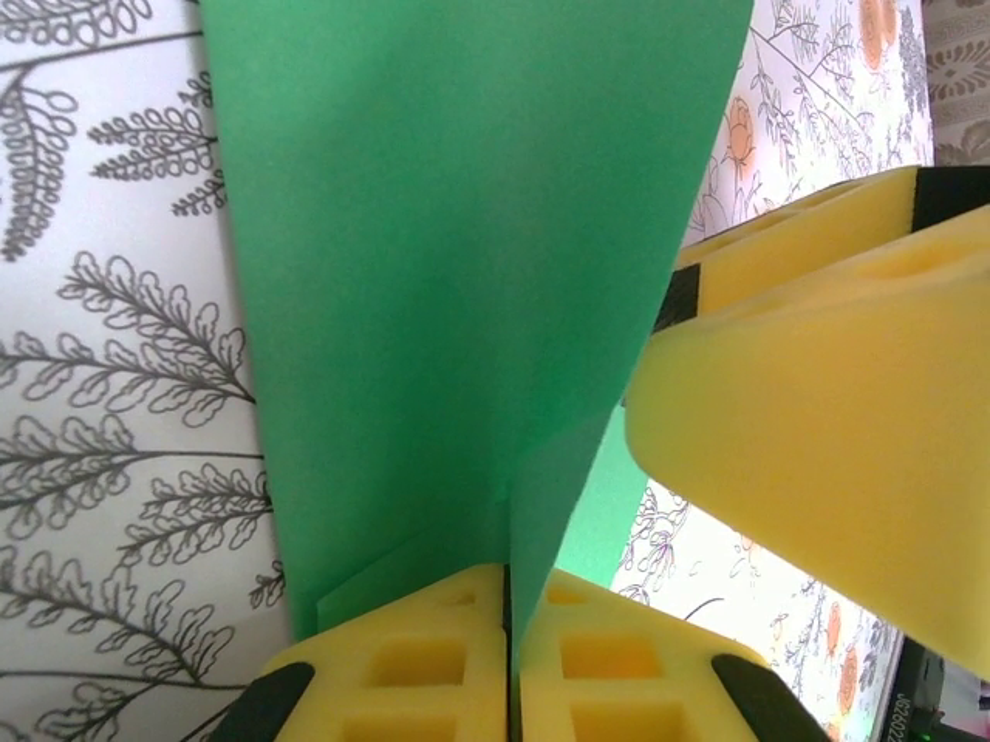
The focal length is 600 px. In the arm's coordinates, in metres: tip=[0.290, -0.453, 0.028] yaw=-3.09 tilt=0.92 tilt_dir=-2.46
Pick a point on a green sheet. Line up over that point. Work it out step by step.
Green sheet: pixel (466, 176)
Spot straight below the gripper: (470, 580)
Gap right in the image ≈ -0.011 m
Gap up in the image ≈ 0.062 m
Image right, in the arm's axes = (cos(yaw), sin(yaw)) = (cos(-3.09), sin(-3.09)) = (-0.999, -0.052)
Image up, in the arm's axes = (-sin(yaw), cos(yaw)) = (0.052, -0.999)
Move = gap right × image right + gap up × image up = -0.011 × (-0.999, -0.052) + 0.062 × (0.052, -0.999) = (0.014, -0.061) m
Target = tip + move = (0.290, -0.453) + (0.014, -0.061) = (0.304, -0.514) m
Distance to move = √(0.014² + (-0.061)²) = 0.063 m
Lined up before moving (within 0.02 m)? 0.063 ≥ 0.02, so no
